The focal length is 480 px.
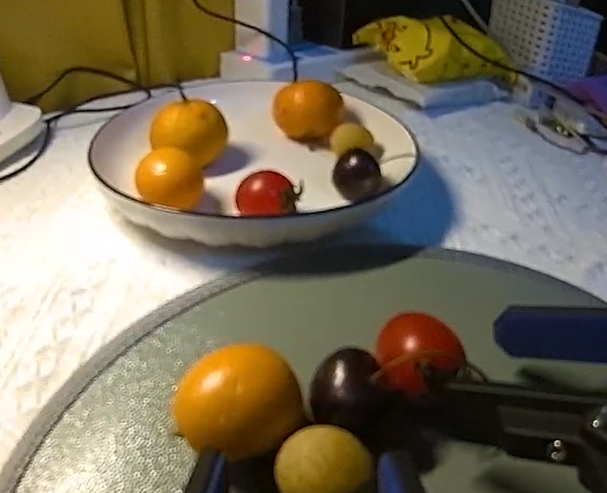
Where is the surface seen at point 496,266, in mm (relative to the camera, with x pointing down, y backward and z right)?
(7, -219, 93)

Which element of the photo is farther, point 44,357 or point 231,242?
point 231,242

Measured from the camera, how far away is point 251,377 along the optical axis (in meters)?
0.121

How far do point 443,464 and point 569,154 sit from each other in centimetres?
31.9

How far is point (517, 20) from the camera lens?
44.2 cm

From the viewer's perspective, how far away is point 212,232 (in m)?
0.192

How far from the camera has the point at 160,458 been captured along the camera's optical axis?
0.424ft

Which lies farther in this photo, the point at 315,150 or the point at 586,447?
the point at 315,150

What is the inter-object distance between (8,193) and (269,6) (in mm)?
244

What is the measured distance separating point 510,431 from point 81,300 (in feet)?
0.546

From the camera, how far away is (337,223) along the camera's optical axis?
201mm

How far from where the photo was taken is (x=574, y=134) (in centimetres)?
37.7

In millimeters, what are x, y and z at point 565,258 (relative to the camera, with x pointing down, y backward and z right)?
(1, -235, 142)

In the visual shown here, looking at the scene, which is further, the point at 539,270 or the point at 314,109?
the point at 314,109

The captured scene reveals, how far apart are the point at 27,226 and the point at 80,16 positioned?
20.6 centimetres

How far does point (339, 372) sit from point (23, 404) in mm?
110

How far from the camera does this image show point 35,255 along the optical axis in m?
0.206

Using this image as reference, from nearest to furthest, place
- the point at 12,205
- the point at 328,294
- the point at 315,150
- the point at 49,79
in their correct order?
1. the point at 328,294
2. the point at 12,205
3. the point at 315,150
4. the point at 49,79

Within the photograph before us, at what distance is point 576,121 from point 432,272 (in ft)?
0.924

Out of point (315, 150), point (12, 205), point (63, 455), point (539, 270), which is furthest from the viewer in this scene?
point (315, 150)

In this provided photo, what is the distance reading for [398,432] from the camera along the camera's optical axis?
0.142m

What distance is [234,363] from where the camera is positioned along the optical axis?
12.3 cm

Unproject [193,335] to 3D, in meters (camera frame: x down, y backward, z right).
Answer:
(0.032, -0.171, -0.040)
